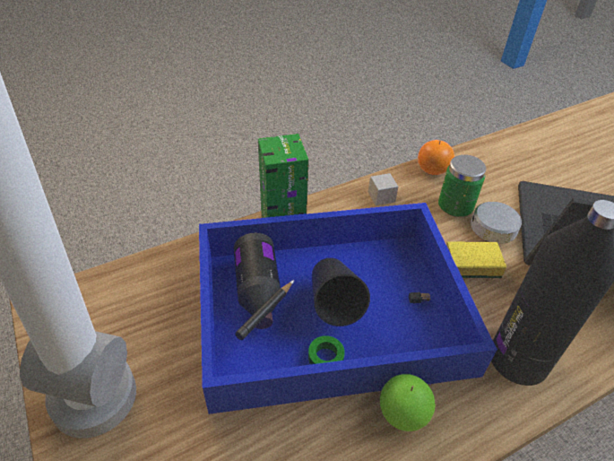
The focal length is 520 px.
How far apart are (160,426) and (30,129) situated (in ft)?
7.469

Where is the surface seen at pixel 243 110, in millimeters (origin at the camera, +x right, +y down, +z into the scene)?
(-332, -624, 2671)

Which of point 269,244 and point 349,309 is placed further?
point 269,244

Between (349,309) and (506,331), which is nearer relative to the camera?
(506,331)

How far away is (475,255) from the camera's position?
0.900m

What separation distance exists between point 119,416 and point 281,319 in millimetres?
271

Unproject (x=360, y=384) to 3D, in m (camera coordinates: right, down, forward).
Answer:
(0.075, 0.214, 0.728)

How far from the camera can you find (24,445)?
145.3 centimetres

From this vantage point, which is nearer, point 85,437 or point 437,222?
point 85,437

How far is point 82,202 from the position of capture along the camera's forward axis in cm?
215.4

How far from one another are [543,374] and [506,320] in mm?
96

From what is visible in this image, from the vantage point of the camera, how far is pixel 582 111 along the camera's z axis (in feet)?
4.222

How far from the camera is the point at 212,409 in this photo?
0.711 meters

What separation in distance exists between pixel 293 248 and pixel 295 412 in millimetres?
303

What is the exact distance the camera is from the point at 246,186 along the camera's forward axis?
7.398 feet

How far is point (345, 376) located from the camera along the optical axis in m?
0.704

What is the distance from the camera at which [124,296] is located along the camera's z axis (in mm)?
854
